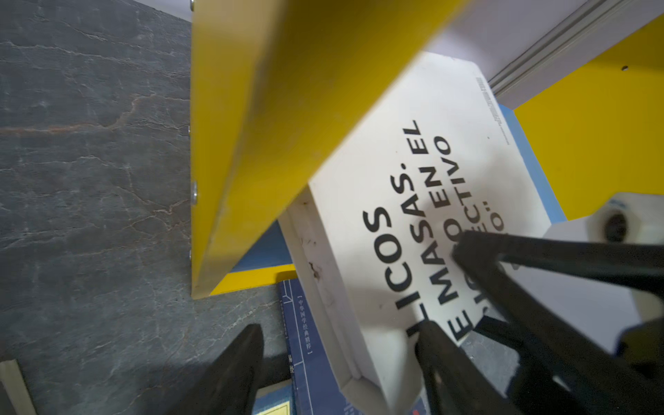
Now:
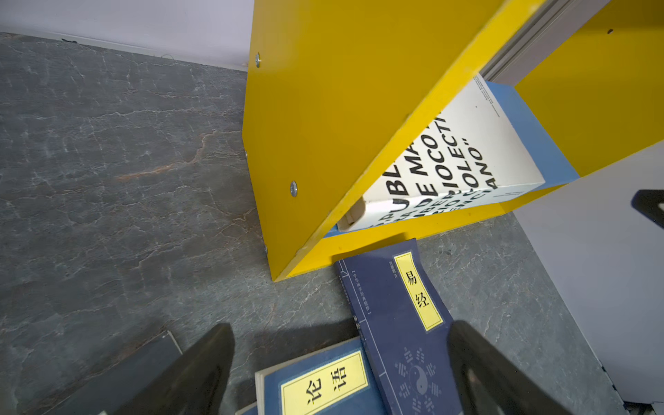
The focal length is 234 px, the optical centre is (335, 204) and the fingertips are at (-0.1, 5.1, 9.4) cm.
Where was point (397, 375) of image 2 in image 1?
out of view
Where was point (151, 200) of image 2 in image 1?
[33, 168]
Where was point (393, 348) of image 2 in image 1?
[330, 402]
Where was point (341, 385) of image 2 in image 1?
out of view
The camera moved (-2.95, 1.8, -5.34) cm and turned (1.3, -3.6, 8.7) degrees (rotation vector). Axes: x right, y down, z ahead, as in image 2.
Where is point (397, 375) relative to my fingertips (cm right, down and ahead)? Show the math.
Match in image 1: out of view, so can't triangulate
Depth by eye ~ 24.4 cm
Right of the camera ~ 6.4 cm
Down from the camera ~ 16.7 cm
From the fingertips = (right, down, depth) - fingertips = (6.4, 16.7, 24.4) - (-0.1, 5.1, 9.4) = (6.5, 11.6, 15.0) cm
Is that point where the fingertips would close? no
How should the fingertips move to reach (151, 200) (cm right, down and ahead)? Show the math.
Match in image 1: (33, 168)
Lens distortion: small
With the camera's turn undone = (33, 168) rotated by (-1.3, 3.6, -8.7) degrees = (68, 217)
Disparity in x = 68 - 151 = -83 px
Pixels from centre = 68 - 335 = -267 px
Depth = (focal length * move right - pixels from centre * move ahead) / disparity = (234 * (-2.95) - (-267) * (-5.34)) / (-83) = (-690.3 - 1425.78) / (-83) = -2116.08 / (-83) = 25.5 cm
Right of the camera ~ -20.2 cm
Down from the camera ~ -0.4 cm
From the fingertips = (right, down, depth) - fingertips = (-20.2, -0.4, 25.5) - (-0.1, 5.1, 9.4) = (-20.1, -5.5, 16.1) cm
Is that point where the fingertips would close? no
